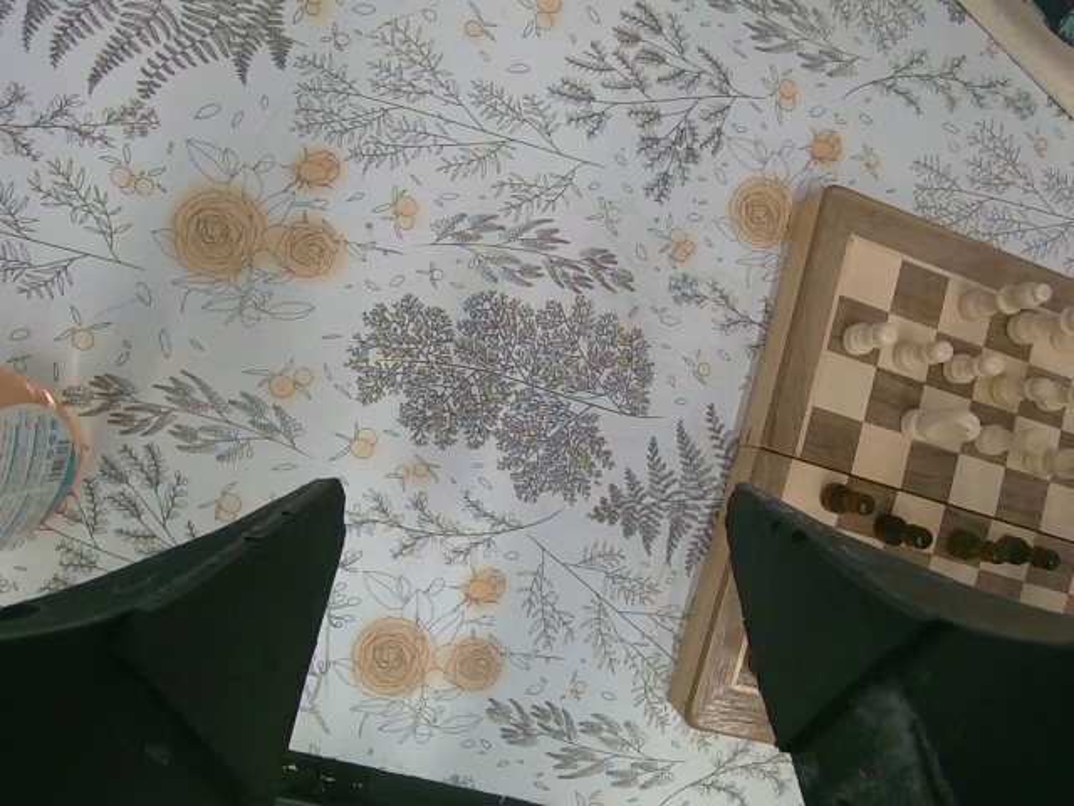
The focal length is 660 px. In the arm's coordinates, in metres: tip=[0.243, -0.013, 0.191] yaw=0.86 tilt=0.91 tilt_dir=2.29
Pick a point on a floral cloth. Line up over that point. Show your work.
Floral cloth: at (442, 256)
Where the gripper would land: (466, 456)
Gap right in the image ≈ -0.014 m
Gap up in the image ≈ 0.099 m
Image right, in the arm's axes = (cos(yaw), sin(yaw)) = (cos(0.86), sin(0.86)) = (0.652, 0.758)
Image up, in the arm's axes = (-sin(yaw), cos(yaw)) = (-0.758, 0.652)
Move = gap right · image right + gap up · image up = -0.014 · (0.652, 0.758) + 0.099 · (-0.758, 0.652) = (-0.084, 0.054) m
New position = tip + move = (0.243, -0.013) + (-0.084, 0.054) = (0.159, 0.041) m
Distance to move = √((-0.084)² + 0.054²) = 0.100 m
Lined up already (within 0.02 m)? 0.100 ≥ 0.02, so no
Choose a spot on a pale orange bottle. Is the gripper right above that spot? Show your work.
Pale orange bottle: at (39, 432)
Where the gripper would land: (466, 456)
Gap right in the image ≈ -0.172 m
Gap up in the image ≈ 0.009 m
Image right, in the arm's axes = (cos(yaw), sin(yaw)) = (cos(0.86), sin(0.86)) = (0.652, 0.758)
Image up, in the arm's axes = (-sin(yaw), cos(yaw)) = (-0.758, 0.652)
Move = gap right · image right + gap up · image up = -0.172 · (0.652, 0.758) + 0.009 · (-0.758, 0.652) = (-0.119, -0.125) m
New position = tip + move = (0.243, -0.013) + (-0.119, -0.125) = (0.124, -0.138) m
Distance to move = √((-0.119)² + (-0.125)²) = 0.173 m
Lined up (within 0.02 m)? 0.173 ≥ 0.02, so no
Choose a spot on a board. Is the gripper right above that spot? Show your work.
Board: at (826, 410)
Where the gripper would land: (466, 456)
Gap right in the image ≈ 0.182 m
Gap up in the image ≈ 0.026 m
Image right, in the arm's axes = (cos(yaw), sin(yaw)) = (cos(0.86), sin(0.86)) = (0.652, 0.758)
Image up, in the arm's axes = (-sin(yaw), cos(yaw)) = (-0.758, 0.652)
Move = gap right · image right + gap up · image up = 0.182 · (0.652, 0.758) + 0.026 · (-0.758, 0.652) = (0.099, 0.155) m
New position = tip + move = (0.243, -0.013) + (0.099, 0.155) = (0.342, 0.142) m
Distance to move = √(0.099² + 0.155²) = 0.184 m
Lined up (within 0.02 m)? 0.184 ≥ 0.02, so no
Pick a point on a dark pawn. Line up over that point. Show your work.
Dark pawn: at (841, 499)
Where the gripper would land: (466, 456)
Gap right in the image ≈ 0.188 m
Gap up in the image ≈ -0.019 m
Image right, in the arm's axes = (cos(yaw), sin(yaw)) = (cos(0.86), sin(0.86)) = (0.652, 0.758)
Image up, in the arm's axes = (-sin(yaw), cos(yaw)) = (-0.758, 0.652)
Move = gap right · image right + gap up · image up = 0.188 · (0.652, 0.758) + (-0.019) · (-0.758, 0.652) = (0.137, 0.130) m
New position = tip + move = (0.243, -0.013) + (0.137, 0.130) = (0.380, 0.117) m
Distance to move = √(0.137² + 0.130²) = 0.189 m
Lined up already (within 0.02 m)? 0.189 ≥ 0.02, so no
